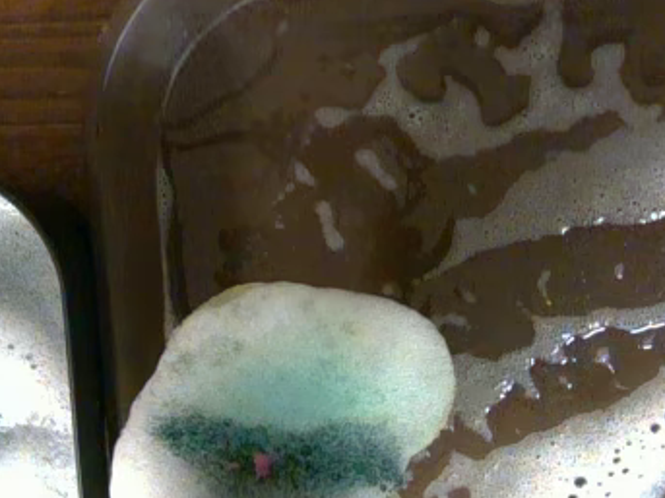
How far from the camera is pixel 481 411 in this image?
163mm

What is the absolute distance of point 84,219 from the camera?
150 mm

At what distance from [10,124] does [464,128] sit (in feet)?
0.361

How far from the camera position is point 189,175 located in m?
0.152

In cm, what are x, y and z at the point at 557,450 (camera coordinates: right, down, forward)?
(5.8, 5.2, 16.5)

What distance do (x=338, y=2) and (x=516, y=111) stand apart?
0.158 ft

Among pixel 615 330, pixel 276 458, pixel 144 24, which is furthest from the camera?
pixel 615 330

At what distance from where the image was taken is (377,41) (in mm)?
148

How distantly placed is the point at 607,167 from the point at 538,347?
46 mm

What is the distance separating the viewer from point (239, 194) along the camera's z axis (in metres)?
0.153

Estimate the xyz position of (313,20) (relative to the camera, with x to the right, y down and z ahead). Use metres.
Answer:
(-0.005, -0.053, 0.147)

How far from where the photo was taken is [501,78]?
150 millimetres

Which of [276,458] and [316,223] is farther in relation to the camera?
[316,223]

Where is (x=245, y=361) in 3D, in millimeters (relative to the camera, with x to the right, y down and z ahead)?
(-12, 16, 86)

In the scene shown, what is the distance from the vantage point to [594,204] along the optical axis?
15.5 centimetres

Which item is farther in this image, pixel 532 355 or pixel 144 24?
pixel 532 355

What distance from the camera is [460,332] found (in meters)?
0.159

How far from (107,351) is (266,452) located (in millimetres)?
72

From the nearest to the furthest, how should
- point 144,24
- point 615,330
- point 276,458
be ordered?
point 276,458
point 144,24
point 615,330

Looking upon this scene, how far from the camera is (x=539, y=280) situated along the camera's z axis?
158mm

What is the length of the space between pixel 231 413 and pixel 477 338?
0.296 ft

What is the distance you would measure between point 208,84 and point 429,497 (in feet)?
0.393

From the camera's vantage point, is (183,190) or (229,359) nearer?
(229,359)
